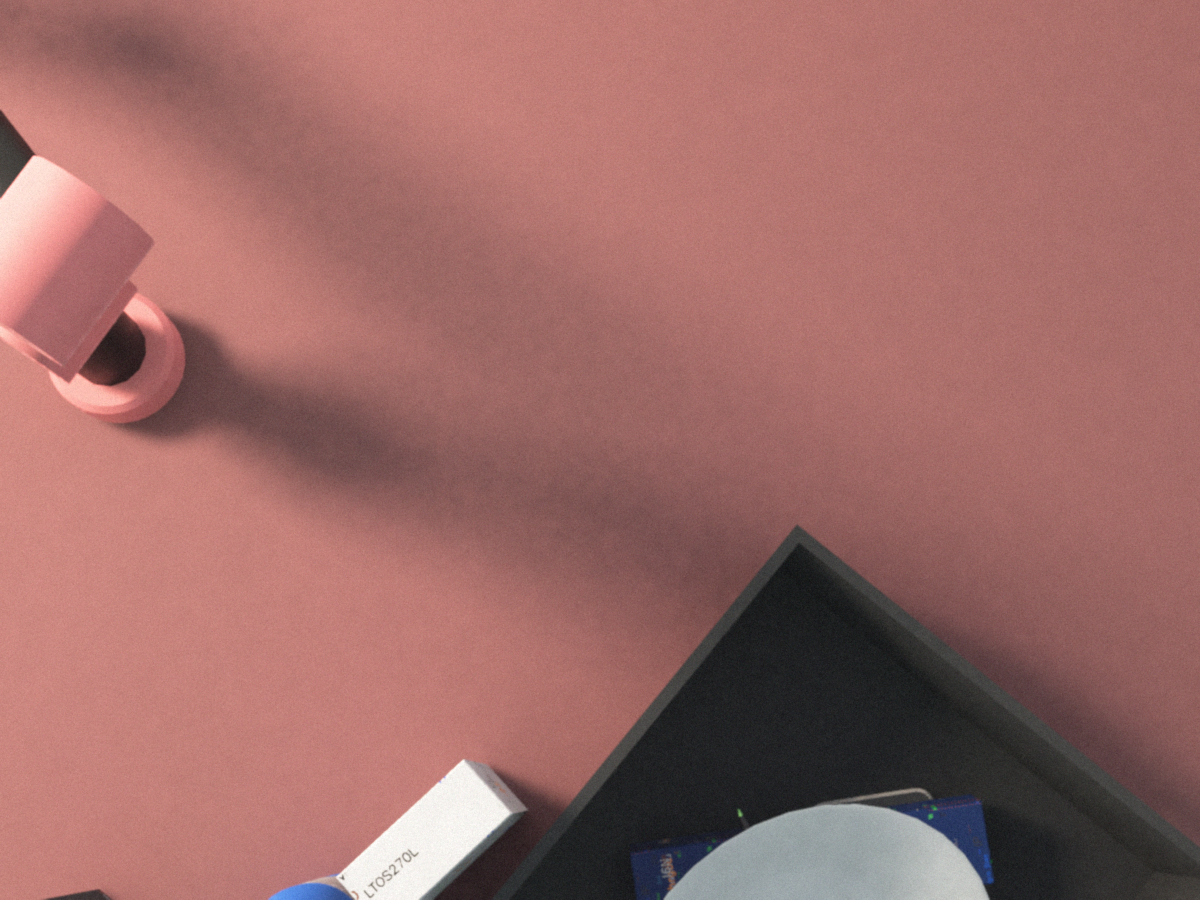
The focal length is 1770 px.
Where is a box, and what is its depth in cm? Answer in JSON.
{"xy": [436, 837], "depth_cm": 89.5}
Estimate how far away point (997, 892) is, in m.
1.05
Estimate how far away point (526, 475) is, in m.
1.10
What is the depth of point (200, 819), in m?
1.07
